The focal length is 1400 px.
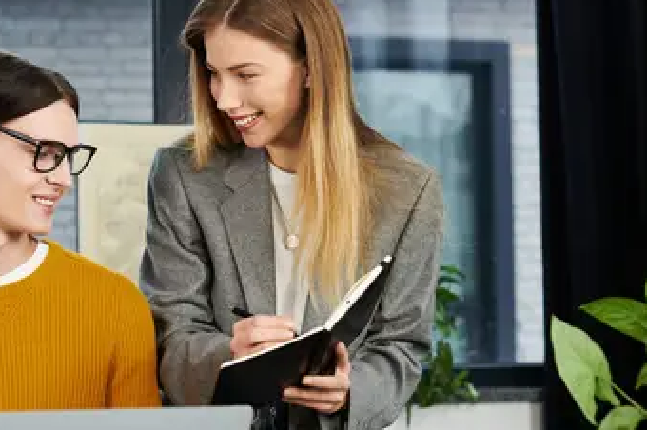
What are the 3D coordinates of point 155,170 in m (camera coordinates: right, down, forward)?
(-0.27, -0.07, 2.23)

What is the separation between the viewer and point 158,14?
3786 millimetres

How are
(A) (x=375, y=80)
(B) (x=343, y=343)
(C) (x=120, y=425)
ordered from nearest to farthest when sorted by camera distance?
(C) (x=120, y=425) → (B) (x=343, y=343) → (A) (x=375, y=80)

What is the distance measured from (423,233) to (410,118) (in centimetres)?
195

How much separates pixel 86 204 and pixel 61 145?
3.59 feet

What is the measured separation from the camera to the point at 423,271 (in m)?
2.12

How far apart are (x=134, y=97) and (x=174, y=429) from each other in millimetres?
2593

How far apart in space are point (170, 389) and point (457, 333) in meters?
2.15

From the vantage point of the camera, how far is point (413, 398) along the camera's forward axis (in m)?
3.72

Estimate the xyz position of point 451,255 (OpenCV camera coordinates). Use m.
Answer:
(0.37, 0.12, 4.08)

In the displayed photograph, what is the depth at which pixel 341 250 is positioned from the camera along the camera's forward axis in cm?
206

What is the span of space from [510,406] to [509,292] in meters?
0.37

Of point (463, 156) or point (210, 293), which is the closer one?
point (210, 293)

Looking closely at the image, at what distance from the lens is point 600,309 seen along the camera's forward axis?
150cm

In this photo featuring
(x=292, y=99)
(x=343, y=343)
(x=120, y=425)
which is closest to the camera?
(x=120, y=425)

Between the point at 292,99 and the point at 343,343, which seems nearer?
the point at 343,343

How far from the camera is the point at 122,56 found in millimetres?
3804

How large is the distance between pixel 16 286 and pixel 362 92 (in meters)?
2.15

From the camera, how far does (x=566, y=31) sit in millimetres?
3902

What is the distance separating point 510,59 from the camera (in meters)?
4.17

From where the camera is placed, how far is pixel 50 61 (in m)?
3.77

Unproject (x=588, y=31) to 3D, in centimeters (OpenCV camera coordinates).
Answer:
(74, -51, 393)
